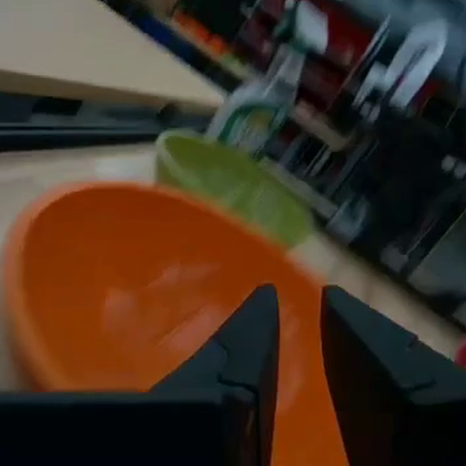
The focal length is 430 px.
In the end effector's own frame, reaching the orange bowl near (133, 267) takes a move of 0.104 m to the left, 0.068 m down and 0.175 m forward.
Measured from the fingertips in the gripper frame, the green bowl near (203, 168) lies 0.088 m to the left, 0.046 m down and 0.412 m forward.
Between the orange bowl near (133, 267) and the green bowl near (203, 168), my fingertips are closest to the orange bowl.
